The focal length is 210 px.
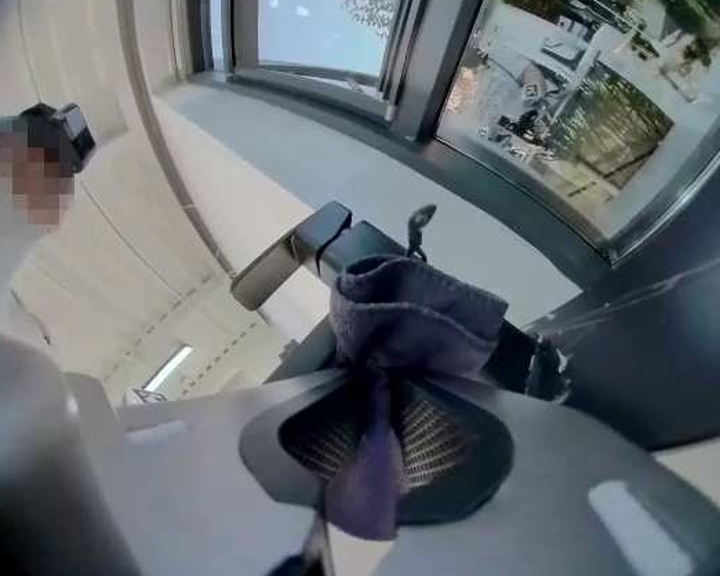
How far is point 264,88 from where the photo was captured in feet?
1.550

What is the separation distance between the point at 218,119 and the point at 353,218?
536 mm

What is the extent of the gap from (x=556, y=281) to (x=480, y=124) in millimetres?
383

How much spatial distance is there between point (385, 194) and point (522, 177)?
366 millimetres

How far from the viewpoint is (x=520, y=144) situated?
32.5 centimetres

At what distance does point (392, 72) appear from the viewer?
0.282 meters

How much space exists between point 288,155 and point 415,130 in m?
0.267

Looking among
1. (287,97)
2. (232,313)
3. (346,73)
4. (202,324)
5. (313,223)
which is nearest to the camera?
(313,223)

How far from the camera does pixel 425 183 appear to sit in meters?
0.345

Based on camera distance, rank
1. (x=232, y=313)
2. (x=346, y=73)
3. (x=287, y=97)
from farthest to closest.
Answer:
(x=232, y=313) → (x=287, y=97) → (x=346, y=73)

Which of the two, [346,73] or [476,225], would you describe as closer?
[476,225]

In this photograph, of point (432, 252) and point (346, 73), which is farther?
point (346, 73)

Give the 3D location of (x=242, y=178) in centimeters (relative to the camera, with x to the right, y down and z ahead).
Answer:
(-26.1, -22.9, 38.9)

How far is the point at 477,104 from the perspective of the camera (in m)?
0.308

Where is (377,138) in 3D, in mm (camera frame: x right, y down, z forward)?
(31, -320, 379)

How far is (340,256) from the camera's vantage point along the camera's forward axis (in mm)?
131

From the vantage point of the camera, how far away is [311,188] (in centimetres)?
30.6

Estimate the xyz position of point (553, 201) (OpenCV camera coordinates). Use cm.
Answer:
(46.1, -19.7, 34.6)

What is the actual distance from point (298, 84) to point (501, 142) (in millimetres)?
570

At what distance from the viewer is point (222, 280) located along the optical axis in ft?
8.131

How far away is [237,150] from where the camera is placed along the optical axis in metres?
0.341

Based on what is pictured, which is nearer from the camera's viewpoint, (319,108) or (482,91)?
(482,91)

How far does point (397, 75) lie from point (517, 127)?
29.0 cm
